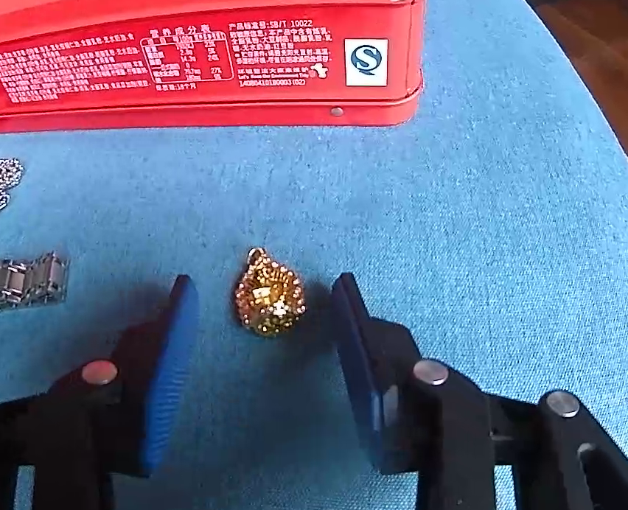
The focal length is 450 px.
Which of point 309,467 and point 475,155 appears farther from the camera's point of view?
point 475,155

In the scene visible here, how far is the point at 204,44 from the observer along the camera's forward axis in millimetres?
147

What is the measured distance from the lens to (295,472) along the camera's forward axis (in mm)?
107

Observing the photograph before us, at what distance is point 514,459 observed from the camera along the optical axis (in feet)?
0.240

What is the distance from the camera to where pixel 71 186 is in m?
0.167

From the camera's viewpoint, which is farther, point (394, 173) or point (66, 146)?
point (66, 146)

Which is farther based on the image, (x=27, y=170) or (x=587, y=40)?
(x=587, y=40)

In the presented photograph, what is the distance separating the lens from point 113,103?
17.3 cm

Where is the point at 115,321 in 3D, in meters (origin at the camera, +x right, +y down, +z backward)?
(-0.062, 0.023, -0.133)

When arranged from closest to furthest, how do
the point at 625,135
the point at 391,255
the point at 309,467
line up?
the point at 309,467 < the point at 391,255 < the point at 625,135

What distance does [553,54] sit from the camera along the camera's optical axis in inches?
8.01

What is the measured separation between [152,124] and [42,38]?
62mm

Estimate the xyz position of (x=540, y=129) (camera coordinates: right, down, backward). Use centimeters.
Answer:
(9.8, -4.9, -17.1)

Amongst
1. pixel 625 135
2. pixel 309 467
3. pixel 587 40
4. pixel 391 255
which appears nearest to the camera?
pixel 309 467

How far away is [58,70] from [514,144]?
193 millimetres

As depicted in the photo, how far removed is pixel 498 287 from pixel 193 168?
118 mm

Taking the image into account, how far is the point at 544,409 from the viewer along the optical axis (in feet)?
0.236

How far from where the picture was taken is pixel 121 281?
142mm

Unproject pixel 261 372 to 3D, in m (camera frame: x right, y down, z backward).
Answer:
(-0.014, 0.033, -0.123)

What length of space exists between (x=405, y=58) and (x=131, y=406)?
140 mm

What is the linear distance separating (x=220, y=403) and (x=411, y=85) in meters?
0.130

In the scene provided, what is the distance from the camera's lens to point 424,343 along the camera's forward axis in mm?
126
